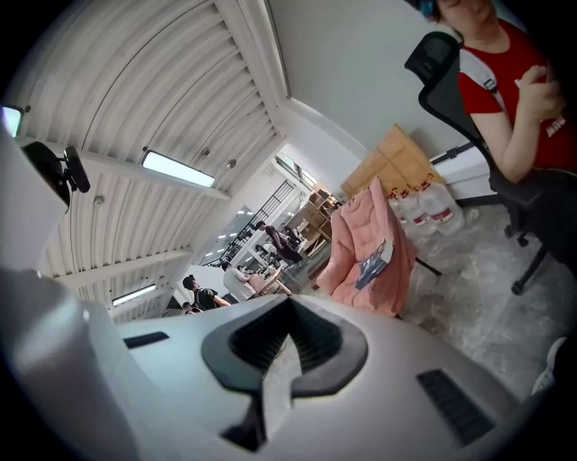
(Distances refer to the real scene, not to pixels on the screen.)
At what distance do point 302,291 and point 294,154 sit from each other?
309.6 centimetres

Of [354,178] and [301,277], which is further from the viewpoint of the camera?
[301,277]

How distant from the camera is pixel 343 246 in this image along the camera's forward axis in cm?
105.0

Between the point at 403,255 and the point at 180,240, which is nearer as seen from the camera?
the point at 403,255

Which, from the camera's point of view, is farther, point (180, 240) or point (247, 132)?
point (180, 240)

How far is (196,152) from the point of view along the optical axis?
59.44 inches

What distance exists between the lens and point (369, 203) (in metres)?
0.812

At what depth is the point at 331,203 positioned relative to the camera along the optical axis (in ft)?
9.267

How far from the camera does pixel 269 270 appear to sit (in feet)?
8.312

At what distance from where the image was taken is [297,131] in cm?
202.7

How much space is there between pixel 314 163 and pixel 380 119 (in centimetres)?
183.1

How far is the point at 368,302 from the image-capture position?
0.522 meters

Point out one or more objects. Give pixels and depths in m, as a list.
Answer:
- pink chair (365, 248): 0.916 m

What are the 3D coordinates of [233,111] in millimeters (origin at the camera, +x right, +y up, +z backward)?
(-779, 1613, -1440)

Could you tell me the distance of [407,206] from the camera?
0.969m

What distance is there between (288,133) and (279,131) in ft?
0.690

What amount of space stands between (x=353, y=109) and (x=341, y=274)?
5.353ft

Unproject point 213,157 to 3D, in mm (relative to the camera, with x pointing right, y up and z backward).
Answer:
(-1193, 1117, -1814)
